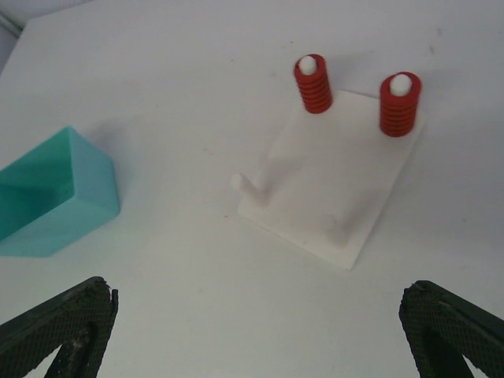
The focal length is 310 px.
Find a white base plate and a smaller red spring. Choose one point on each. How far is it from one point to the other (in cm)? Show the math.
White base plate: pixel (329, 172), depth ~ 29.2 cm
Smaller red spring: pixel (313, 86), depth ~ 28.3 cm
Offset in the image plane ~ 8.1 cm
Depth offset = 29.2 - 28.3 = 0.9 cm
Total distance = sqrt(offset in the image plane**2 + depth offset**2) = sqrt(8.1**2 + 0.9**2) = 8.1 cm
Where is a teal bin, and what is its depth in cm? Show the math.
Pixel: (58, 190)
Edge pixels: (24, 155), (75, 240)
Size in pixels = sqrt((75 - 24)**2 + (240 - 155)**2) = 99 px
Actual size ~ 12.4 cm
Depth = focal length * actual size / size in pixels = 310 * 12.4 / 99 = 38.8 cm
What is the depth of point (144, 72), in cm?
45.8
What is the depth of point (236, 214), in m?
0.316
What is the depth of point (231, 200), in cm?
32.4
